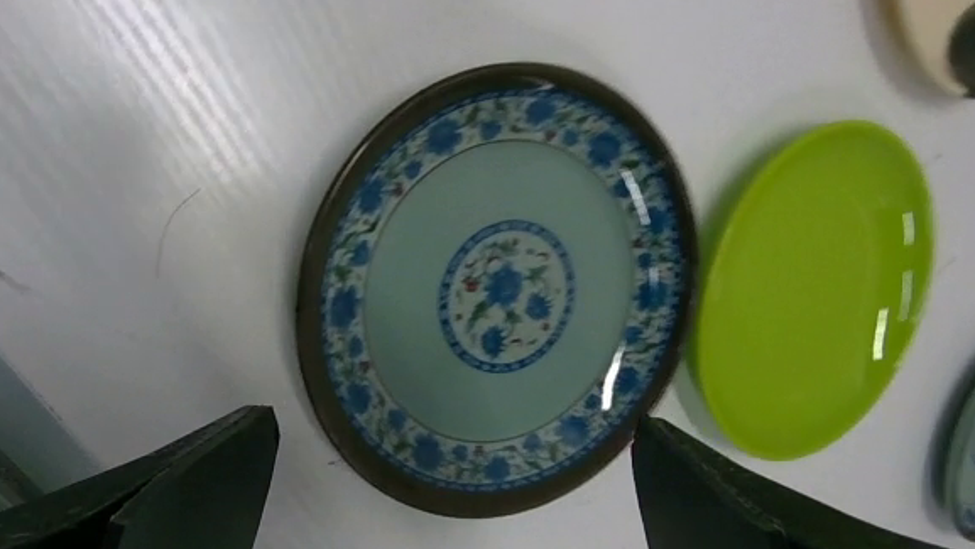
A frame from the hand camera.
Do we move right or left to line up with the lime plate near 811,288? Right
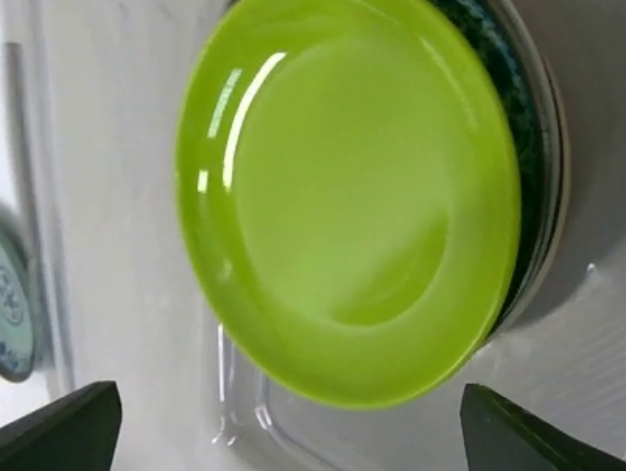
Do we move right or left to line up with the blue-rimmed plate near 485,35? Right
